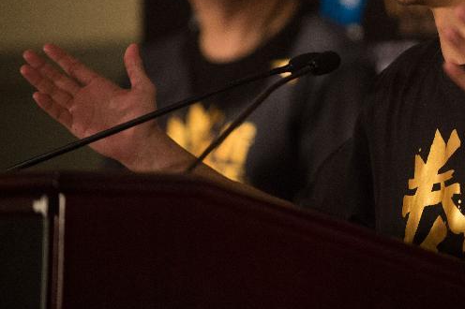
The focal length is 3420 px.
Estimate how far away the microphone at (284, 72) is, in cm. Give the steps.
Edge pixels: (4, 173), (330, 50)
Real span across the view ≈ 34.7 cm
Span in pixels = √((330 - 4)² + (173 - 50)²) = 348 px
Depth = focal length · real span / span in pixels = 3420 · 34.7 / 348 = 341.0 cm
